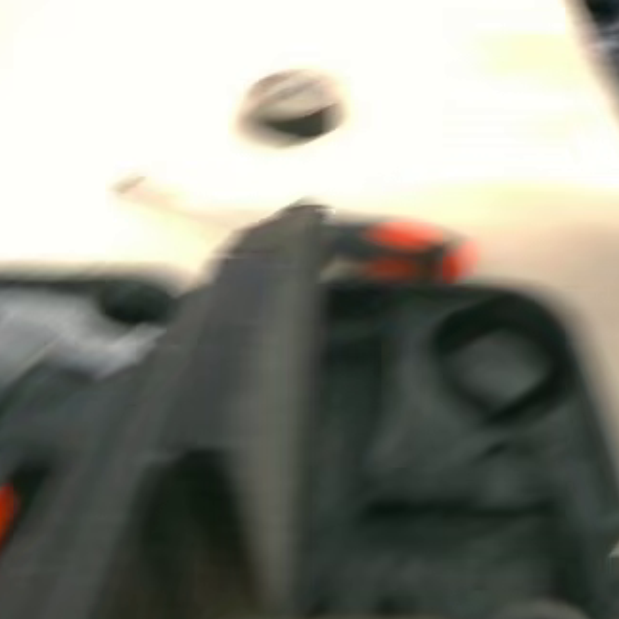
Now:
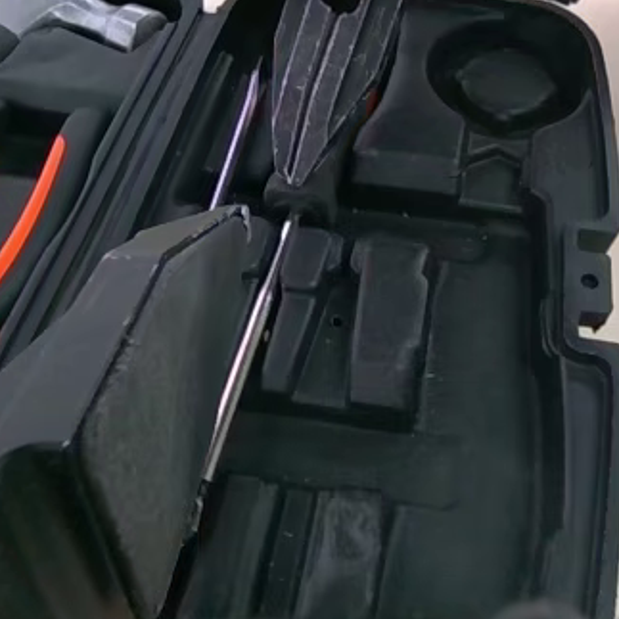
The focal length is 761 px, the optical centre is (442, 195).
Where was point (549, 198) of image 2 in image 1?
[564, 491]
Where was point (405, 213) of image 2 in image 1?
[430, 522]
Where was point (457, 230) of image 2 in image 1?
[482, 534]
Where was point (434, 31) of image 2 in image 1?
[423, 326]
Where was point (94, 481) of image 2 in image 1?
on the gripper
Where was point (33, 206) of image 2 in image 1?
hidden
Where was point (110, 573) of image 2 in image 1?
on the gripper
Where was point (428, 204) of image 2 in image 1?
[451, 510]
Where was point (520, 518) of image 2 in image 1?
out of view
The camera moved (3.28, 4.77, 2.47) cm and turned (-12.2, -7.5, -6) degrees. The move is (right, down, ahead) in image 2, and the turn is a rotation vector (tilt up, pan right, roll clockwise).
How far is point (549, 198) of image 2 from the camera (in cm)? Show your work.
Match in image 1: (564, 491)
Lens distortion: small
Without the rotation = (564, 491) rotated by (12.2, 7.5, 6) degrees = (636, 337)
Disparity in y = 337 − 198 = 139 px
Pixels from centre = 337 − 195 = 142 px
Depth = (focal length × move down − pixels from centre × move ahead) / disparity = (761 × 4.77 − 142 × 2.47) / 139 = (3629.97 − 350.74) / 139 = 3279.23 / 139 = 23.6 cm
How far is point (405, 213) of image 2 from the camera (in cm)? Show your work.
Match in image 1: (430, 522)
Lens distortion: small
Without the rotation = (430, 522) rotated by (12.2, 7.5, 6) degrees = (504, 347)
Disparity in y = 347 − 213 = 134 px
Pixels from centre = 347 − 195 = 152 px
Depth = (focal length × move down − pixels from centre × move ahead) / disparity = (761 × 4.77 − 152 × 2.47) / 134 = (3629.97 − 375.44) / 134 = 3254.53 / 134 = 24.3 cm
